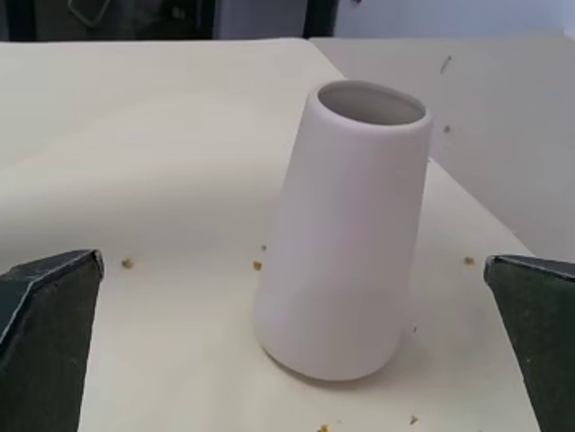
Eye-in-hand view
nearer the camera, the empty vase at (349, 232) or the surface at (89, 289) - the surface at (89, 289)
the surface at (55, 358) depth value - 3.1 inches
the surface at (191, 273) distance from viewpoint - 15.5 inches
depth of the surface at (272, 341) - 12.6 inches
nearer of the surface at (57, 391) and the surface at (199, 334) - the surface at (57, 391)
measured depth of the surface at (199, 309) - 14.5 inches
